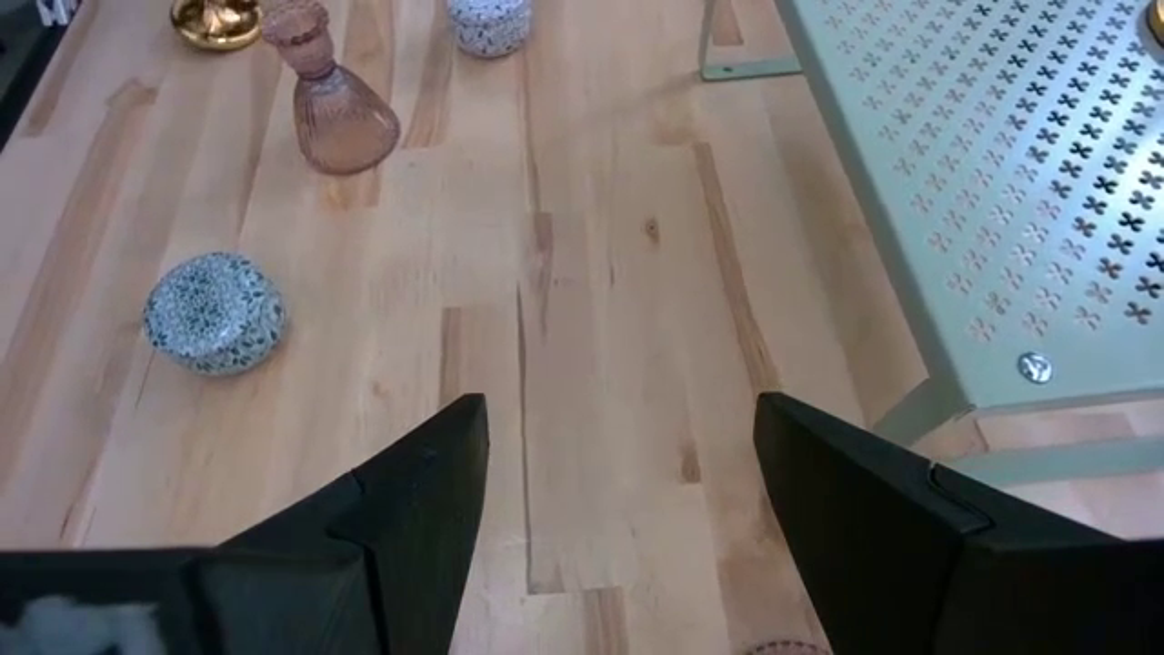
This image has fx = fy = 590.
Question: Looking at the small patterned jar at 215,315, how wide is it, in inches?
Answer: 2.6 inches

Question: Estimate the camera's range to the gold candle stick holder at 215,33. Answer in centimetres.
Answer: 45.6 centimetres

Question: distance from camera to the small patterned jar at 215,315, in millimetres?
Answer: 298 millimetres

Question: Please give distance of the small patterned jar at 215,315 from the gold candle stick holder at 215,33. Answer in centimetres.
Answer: 29.2 centimetres

